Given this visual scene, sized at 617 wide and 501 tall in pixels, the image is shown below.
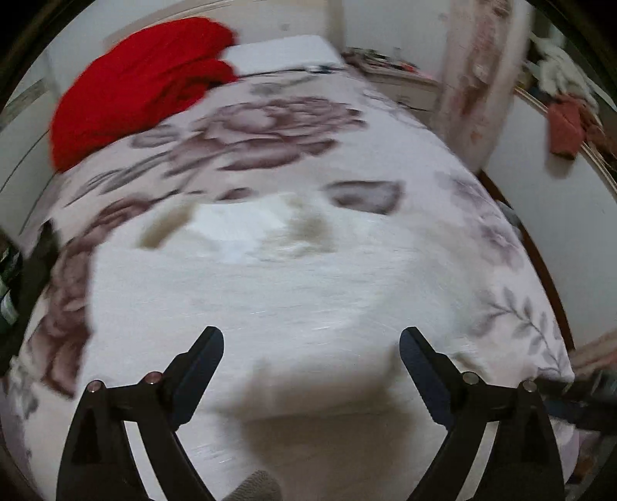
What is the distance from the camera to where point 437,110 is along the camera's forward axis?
1198 mm

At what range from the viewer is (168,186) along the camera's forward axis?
395 mm

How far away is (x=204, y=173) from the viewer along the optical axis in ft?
1.332

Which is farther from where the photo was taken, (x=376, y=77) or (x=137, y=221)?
(x=376, y=77)

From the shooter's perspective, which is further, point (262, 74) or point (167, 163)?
point (262, 74)

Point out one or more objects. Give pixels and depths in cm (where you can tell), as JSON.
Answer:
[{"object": "white pillow", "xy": [281, 53]}, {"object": "red blanket", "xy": [142, 84]}, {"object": "large white garment", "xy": [269, 278]}, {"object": "bedside table", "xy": [401, 77], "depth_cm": 98.4}, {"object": "floral bed cover", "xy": [269, 127]}]

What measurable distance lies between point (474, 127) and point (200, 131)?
1410 mm

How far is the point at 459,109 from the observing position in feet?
3.273

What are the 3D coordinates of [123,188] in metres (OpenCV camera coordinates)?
(-0.433, -0.170, 0.406)

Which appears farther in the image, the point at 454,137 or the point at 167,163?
the point at 454,137

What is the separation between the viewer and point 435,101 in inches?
45.06

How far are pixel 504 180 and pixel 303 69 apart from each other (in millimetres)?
1315

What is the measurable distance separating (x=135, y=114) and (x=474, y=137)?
5.485 feet

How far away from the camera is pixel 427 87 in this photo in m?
1.037

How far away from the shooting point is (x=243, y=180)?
385 millimetres

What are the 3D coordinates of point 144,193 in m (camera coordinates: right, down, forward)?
(-0.344, -0.143, 0.391)

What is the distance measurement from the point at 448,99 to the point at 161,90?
1537 mm

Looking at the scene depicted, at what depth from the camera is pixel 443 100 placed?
3.579ft
